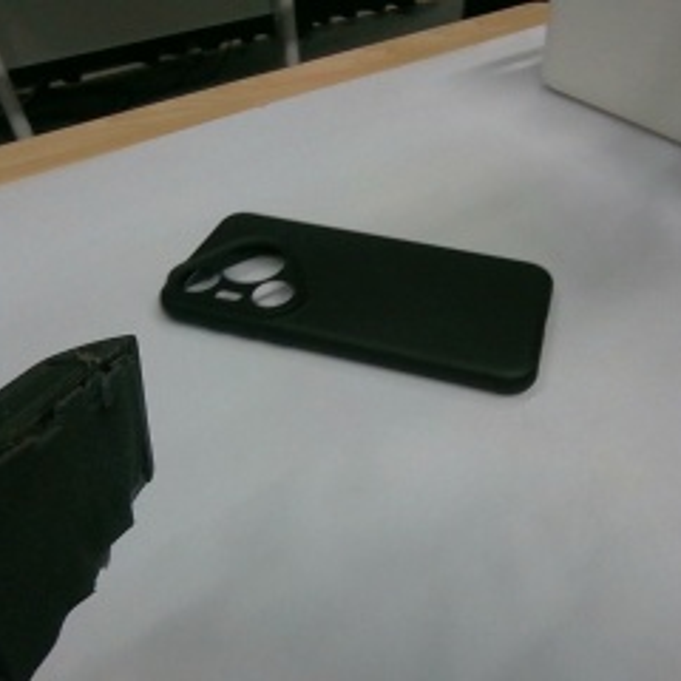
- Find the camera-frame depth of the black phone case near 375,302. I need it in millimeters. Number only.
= 261
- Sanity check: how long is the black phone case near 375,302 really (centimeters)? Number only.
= 16.0
